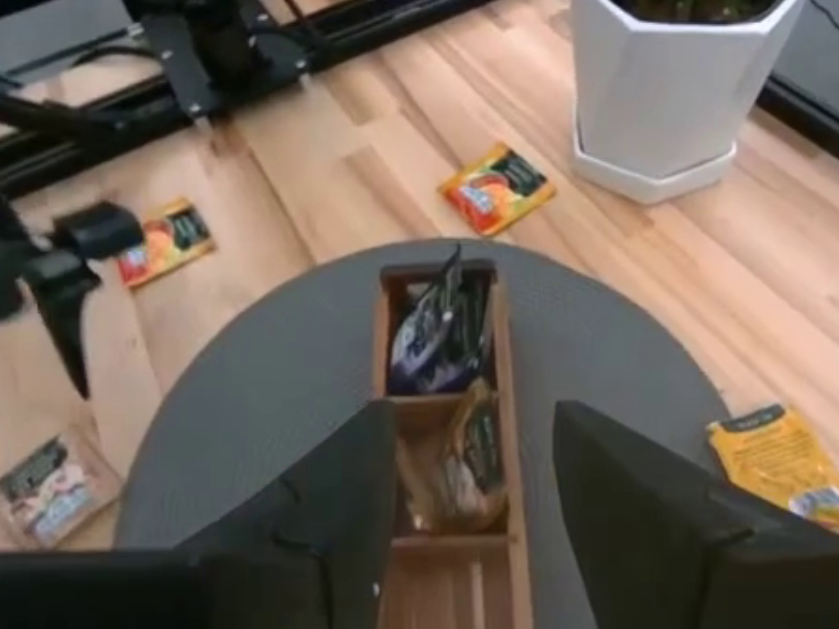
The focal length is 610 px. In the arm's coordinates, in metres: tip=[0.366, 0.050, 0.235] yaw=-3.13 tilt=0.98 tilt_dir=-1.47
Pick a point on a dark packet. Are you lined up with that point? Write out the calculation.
Dark packet: at (438, 338)
Spot straight below the gripper: (510, 617)
Offset right in the image ≈ -0.027 m
Offset up in the image ≈ 0.134 m
Image right, in the arm's axes = (cos(yaw), sin(yaw)) = (cos(-3.13), sin(-3.13)) = (-1.000, -0.012)
Image up, in the arm's axes = (-sin(yaw), cos(yaw)) = (0.012, -1.000)
Move = offset right × image right + offset up × image up = -0.027 × (-1.000, -0.012) + 0.134 × (0.012, -1.000) = (0.029, -0.134) m
Goal = tip + move = (0.366, 0.050) + (0.029, -0.134) = (0.395, -0.084) m
Length of the move = √(0.029² + (-0.134)²) = 0.137 m
Lined up (within 0.02 m)? 0.137 ≥ 0.02, so no
